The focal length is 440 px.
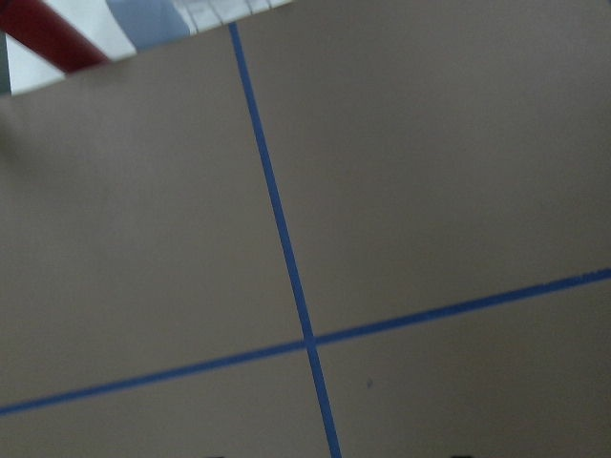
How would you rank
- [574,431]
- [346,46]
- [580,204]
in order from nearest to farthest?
[574,431], [580,204], [346,46]

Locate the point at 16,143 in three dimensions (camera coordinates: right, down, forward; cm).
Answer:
(-35.9, -10.9, 55.0)

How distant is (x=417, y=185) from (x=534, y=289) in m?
0.15

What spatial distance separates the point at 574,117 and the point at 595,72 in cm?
5.3

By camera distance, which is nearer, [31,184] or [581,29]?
[581,29]

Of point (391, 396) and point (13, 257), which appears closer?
point (391, 396)

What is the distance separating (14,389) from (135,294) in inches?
7.01

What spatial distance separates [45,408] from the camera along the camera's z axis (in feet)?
1.61

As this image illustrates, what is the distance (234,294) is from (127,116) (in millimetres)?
252

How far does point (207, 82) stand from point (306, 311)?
0.29m

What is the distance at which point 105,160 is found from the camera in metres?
0.53

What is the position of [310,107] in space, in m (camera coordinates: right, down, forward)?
(0.005, -0.138, 0.494)

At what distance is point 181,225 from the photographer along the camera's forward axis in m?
0.50

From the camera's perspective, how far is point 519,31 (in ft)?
1.54

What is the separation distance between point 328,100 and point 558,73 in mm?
239

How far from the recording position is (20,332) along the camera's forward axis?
510 mm

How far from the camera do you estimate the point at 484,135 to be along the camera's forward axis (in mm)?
459

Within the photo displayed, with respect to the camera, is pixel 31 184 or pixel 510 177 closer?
pixel 510 177

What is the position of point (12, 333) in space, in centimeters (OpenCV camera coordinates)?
(-33.9, 11.8, 51.1)

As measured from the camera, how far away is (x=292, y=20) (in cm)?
51.5

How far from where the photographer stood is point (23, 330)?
51.0cm

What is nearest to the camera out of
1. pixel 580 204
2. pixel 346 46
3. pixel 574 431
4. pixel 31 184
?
pixel 574 431

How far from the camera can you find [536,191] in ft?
1.45
